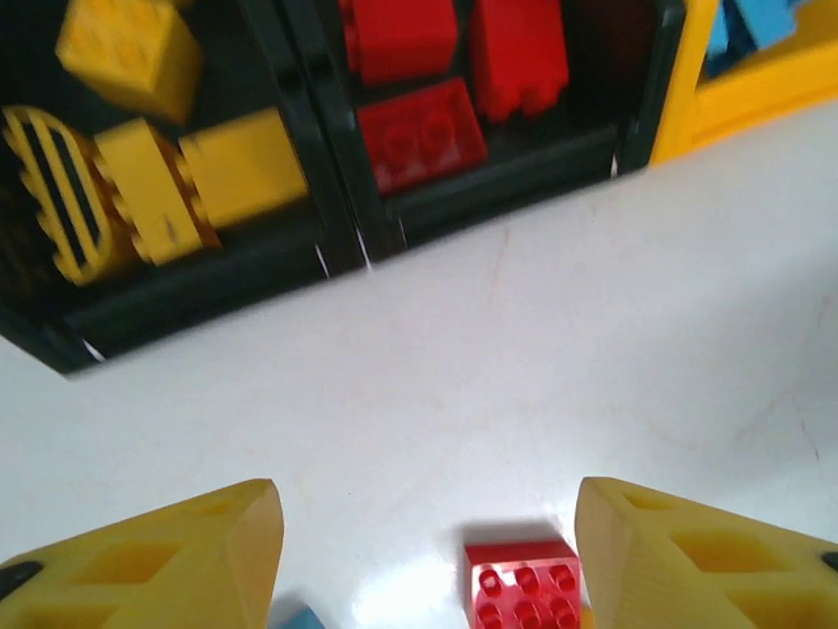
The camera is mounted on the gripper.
Prompt: Say someone nudges the yellow brick located at (132,49) straight toward the middle of the picture. Would it slide right or left?
Response: Right

Prompt: Is the list [the red lego brick located at (516,36), the yellow brick located at (132,49)] already sorted by image x from smallest to largest, with x growing rightward?
Response: No

